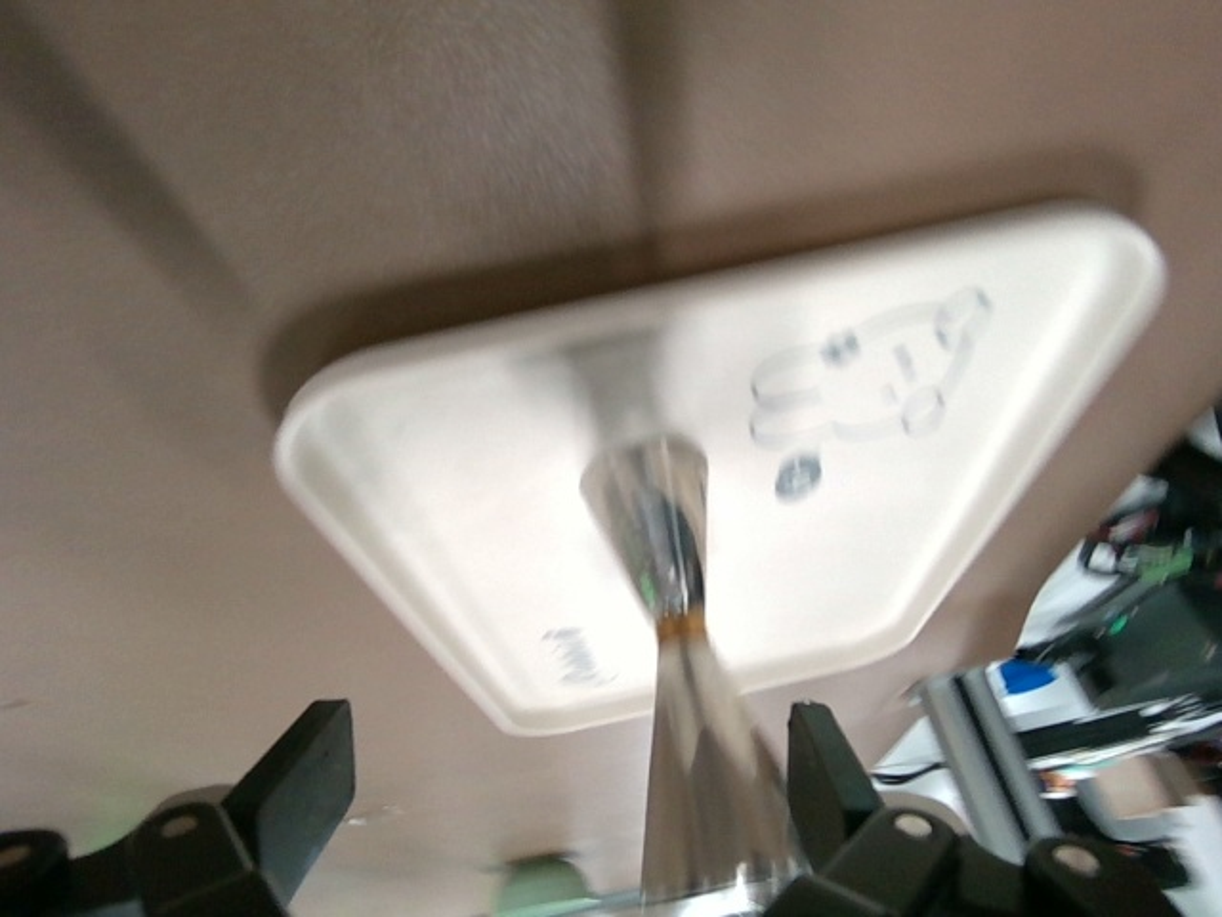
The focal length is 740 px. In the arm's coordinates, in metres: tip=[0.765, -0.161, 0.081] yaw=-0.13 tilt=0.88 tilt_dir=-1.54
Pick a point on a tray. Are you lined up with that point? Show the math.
Tray: pixel (380, 459)
Going straight down, the gripper lands at: (521, 457)
Error right in the image ≈ -0.038 m
Error up in the image ≈ 0.010 m
Image right, in the arm's axes = (cos(yaw), sin(yaw)) = (cos(-0.13), sin(-0.13)) = (0.992, -0.130)
Image up, in the arm's axes = (-sin(yaw), cos(yaw)) = (0.130, 0.992)
Move = error right * image right + error up * image up = -0.038 * (0.992, -0.130) + 0.010 * (0.130, 0.992) = (-0.036, 0.015) m
New position = tip + move = (0.765, -0.161) + (-0.036, 0.015) = (0.729, -0.146) m
Length of the move = sqrt((-0.036)^2 + 0.015^2) = 0.039 m
Lined up (within 0.02 m)? 0.039 >= 0.02, so no
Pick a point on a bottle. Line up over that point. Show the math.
Bottle: pixel (669, 556)
Going straight down, the gripper lands at: (521, 457)
Error right in the image ≈ 0.035 m
Error up in the image ≈ -0.015 m
Image right, in the arm's axes = (cos(yaw), sin(yaw)) = (cos(-0.13), sin(-0.13)) = (0.992, -0.130)
Image up, in the arm's axes = (-sin(yaw), cos(yaw)) = (0.130, 0.992)
Move = error right * image right + error up * image up = 0.035 * (0.992, -0.130) + (-0.015) * (0.130, 0.992) = (0.033, -0.019) m
New position = tip + move = (0.765, -0.161) + (0.033, -0.019) = (0.798, -0.180) m
Length of the move = sqrt(0.033^2 + (-0.019)^2) = 0.038 m
Lined up before the move (within 0.02 m)? 0.038 >= 0.02, so no
